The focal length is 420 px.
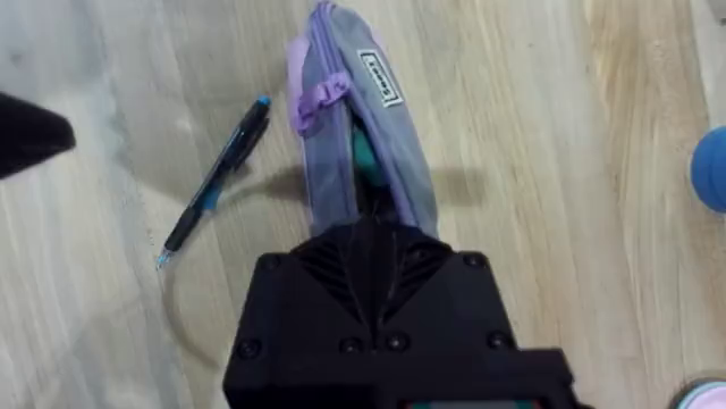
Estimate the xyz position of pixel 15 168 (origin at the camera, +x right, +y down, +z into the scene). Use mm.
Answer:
(-90, -8, 106)

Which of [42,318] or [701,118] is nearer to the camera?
[42,318]

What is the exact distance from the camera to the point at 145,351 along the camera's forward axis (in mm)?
314

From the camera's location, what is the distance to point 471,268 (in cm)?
16.3

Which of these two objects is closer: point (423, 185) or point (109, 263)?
point (423, 185)

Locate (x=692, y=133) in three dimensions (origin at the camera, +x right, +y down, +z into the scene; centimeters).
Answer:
(27.0, -5.4, 34.4)

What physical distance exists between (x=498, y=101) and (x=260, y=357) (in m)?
0.275

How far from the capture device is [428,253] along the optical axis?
0.560ft

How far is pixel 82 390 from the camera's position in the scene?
31.1 cm

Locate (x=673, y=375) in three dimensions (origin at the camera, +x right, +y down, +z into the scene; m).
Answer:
(0.259, 0.151, 0.352)

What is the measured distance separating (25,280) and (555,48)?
0.440 metres

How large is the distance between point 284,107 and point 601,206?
26.7 cm

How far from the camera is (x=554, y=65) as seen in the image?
332 millimetres

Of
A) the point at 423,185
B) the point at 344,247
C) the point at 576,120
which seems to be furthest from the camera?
the point at 576,120

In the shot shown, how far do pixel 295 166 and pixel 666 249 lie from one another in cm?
31.4

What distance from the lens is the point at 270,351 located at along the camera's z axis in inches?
5.00

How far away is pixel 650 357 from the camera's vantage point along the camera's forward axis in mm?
350

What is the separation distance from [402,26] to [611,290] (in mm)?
274

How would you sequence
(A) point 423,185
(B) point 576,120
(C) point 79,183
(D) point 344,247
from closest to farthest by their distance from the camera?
(D) point 344,247 < (A) point 423,185 < (C) point 79,183 < (B) point 576,120

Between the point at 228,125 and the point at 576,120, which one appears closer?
the point at 228,125

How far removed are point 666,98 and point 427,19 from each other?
209 mm

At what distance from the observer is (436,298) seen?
5.87 inches

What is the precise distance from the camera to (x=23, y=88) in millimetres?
298
